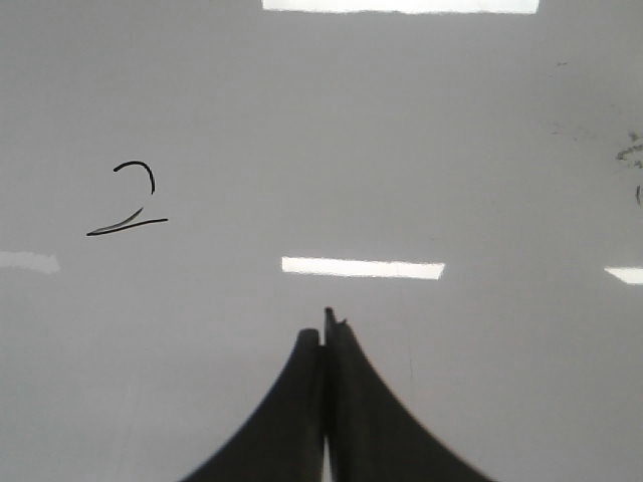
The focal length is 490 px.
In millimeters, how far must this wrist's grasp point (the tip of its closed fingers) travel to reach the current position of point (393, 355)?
259

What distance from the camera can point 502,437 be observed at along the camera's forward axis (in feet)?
1.159

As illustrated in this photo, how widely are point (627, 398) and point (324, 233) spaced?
0.812ft

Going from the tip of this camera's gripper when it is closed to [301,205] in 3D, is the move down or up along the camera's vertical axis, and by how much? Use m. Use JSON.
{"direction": "up", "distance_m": 0.051}

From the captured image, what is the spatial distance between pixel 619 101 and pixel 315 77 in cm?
24.3

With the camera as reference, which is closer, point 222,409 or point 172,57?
point 222,409

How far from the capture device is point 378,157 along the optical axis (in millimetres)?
390

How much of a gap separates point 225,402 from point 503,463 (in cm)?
20.1

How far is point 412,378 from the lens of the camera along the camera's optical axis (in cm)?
36.0

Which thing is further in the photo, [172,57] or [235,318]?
[172,57]

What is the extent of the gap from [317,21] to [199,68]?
0.105 meters

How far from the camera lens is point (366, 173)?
38.7 cm

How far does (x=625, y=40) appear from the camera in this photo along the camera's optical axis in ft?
1.335

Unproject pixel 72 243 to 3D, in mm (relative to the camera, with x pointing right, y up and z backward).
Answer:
(-187, -11, -379)

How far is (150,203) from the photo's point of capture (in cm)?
38.3

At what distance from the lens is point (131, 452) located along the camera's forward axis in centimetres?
35.5

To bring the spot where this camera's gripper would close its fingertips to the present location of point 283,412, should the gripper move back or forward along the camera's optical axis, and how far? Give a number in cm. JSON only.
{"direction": "back", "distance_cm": 3.8}

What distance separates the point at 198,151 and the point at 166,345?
0.495 ft

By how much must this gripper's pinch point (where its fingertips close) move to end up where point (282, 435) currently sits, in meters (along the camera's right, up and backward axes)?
(-0.008, 0.002, 0.045)

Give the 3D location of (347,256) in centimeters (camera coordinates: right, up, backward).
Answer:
(2.2, -2.1, -37.5)

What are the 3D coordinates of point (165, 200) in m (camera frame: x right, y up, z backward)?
(-0.119, 0.023, -0.384)

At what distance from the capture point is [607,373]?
36.0 centimetres

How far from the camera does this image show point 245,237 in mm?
378

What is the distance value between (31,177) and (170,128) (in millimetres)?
113
